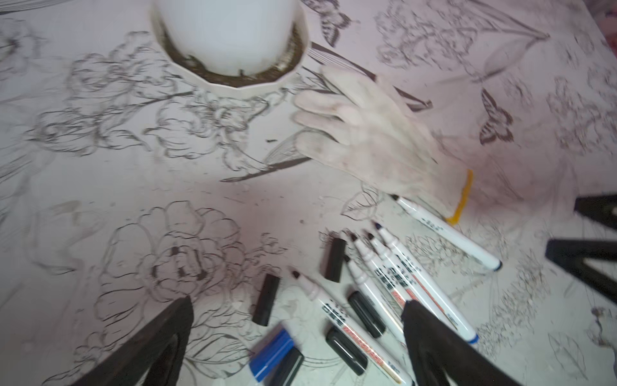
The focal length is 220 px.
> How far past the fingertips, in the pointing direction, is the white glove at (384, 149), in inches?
Roughly 6.6in
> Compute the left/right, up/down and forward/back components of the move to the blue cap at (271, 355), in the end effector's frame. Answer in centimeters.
Left by 2.0cm / down by 8.6cm / forward by 2.8cm
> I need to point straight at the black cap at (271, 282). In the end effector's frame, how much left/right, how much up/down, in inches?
Left by 0.9in / down by 2.1in
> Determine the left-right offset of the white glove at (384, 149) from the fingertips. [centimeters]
Right by 9.4cm
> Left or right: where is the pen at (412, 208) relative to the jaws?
Right
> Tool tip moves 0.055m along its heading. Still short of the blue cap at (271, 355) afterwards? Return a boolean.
False
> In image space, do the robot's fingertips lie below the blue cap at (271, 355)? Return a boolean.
False
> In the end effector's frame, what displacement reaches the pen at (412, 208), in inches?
Right by 4.6in / down by 1.1in / forward by 5.0in
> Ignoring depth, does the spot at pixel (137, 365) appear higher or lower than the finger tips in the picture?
Lower
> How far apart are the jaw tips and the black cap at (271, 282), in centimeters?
Roughly 8.3cm
